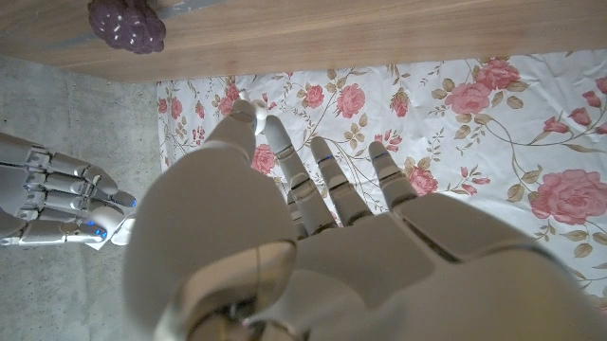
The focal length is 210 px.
If you measured straight from pixel <360, 117> to pixel <117, 224> with a ruler, what would you get? Measure in centimetres. Format: JSON
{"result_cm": 43.7}

How far is pixel <440, 157> from where the picture was taken? Measure in centimetres. Format: JSON
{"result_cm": 39.4}

What's nearer the camera in this picture, pixel <360, 117> or pixel <117, 224>? Format: JSON
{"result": "pixel <117, 224>"}

Pixel <70, 81> is how far from the camera? Measure in centimetres. Format: JSON
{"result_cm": 65.4}

Estimate the distance that separates pixel <85, 251> and pixel <258, 152>. Measure in centimetres. Format: JSON
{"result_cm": 70.7}

